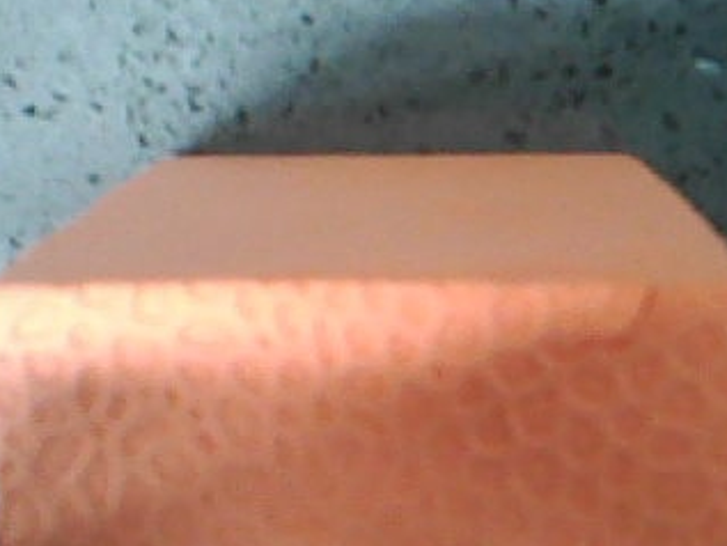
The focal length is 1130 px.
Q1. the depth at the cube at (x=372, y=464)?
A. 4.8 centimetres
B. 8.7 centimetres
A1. B

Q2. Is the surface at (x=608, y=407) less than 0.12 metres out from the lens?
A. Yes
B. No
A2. A

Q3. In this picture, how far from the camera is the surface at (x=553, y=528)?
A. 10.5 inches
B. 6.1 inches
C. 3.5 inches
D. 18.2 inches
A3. C

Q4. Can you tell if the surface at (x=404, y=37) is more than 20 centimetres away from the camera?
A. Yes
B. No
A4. B

